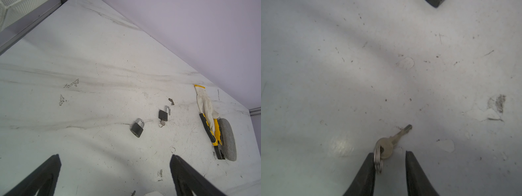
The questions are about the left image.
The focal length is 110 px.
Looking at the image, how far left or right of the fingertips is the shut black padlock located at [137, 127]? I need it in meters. 0.066 meters right
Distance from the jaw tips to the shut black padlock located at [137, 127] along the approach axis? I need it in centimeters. 20.3 centimeters
